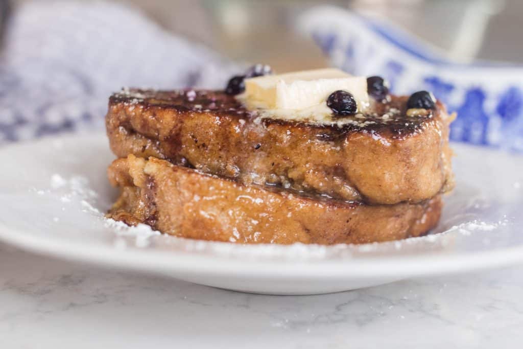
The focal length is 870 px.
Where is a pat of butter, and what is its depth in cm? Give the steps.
Location: (303, 89)
Endpoints: (244, 93), (366, 85)
Apparent size = √((366 − 244)² + (93 − 85)²) = 122 px
Actual size ≈ 4.2 cm
Distance from the camera = focal length × actual size / apparent size = 870 × 4.2 / 122 = 30.0 cm
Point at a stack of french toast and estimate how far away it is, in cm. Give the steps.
Location: (281, 158)
Endpoints: (114, 161), (449, 161)
Apparent size = 449 − 114 = 335 px
Actual size ≈ 11.1 cm
Distance from the camera = focal length × actual size / apparent size = 870 × 11.1 / 335 = 28.8 cm
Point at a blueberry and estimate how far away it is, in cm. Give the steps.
Location: (421, 100)
Endpoints: (407, 101), (435, 99)
Apparent size = √((435 − 407)² + (101 − 99)²) = 28 px
Actual size ≈ 1.0 cm
Distance from the camera = focal length × actual size / apparent size = 870 × 1.0 / 28 = 31.1 cm
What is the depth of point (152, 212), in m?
0.28
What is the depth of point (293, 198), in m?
0.28
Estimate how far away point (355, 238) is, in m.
0.29
